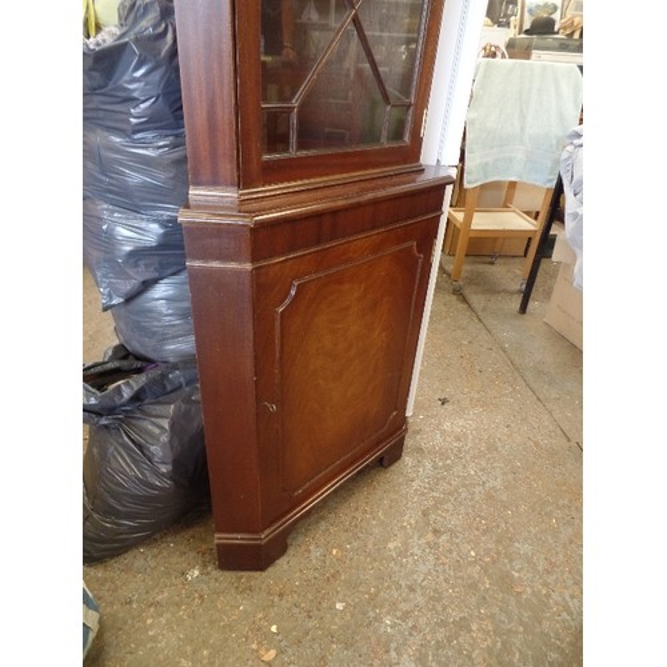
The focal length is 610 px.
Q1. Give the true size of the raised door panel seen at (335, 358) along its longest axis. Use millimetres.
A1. 652 millimetres

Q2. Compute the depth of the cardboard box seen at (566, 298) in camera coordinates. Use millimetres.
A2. 2425 millimetres

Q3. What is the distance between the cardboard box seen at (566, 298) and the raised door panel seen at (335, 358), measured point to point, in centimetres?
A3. 148.8 centimetres

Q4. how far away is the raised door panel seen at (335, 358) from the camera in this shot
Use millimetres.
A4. 1275 millimetres

